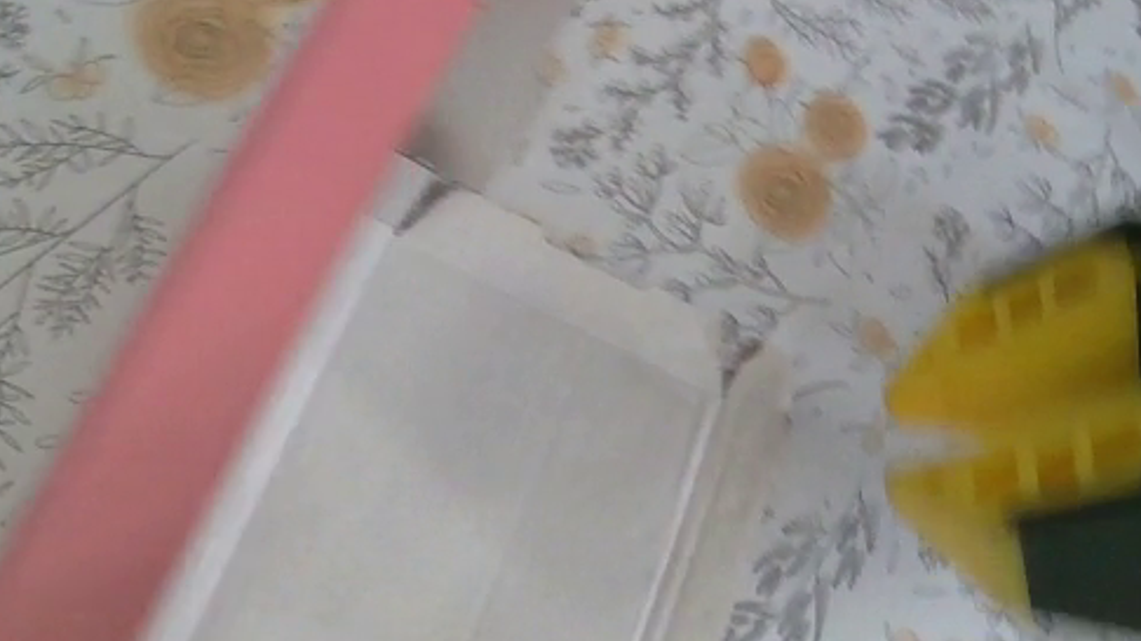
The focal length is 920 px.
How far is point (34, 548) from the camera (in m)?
0.148
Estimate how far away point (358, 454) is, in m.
0.294
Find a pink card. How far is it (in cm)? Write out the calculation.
Position in the image: (66, 599)
Endpoints: (127, 342), (253, 410)
Size in pixels = sqrt((253 - 127)**2 + (410 - 342)**2) = 143 px
True size ~ 2.4 cm
Depth = focal length * true size / size in pixels = 920 * 2.4 / 143 = 15.4 cm
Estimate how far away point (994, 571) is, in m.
0.198
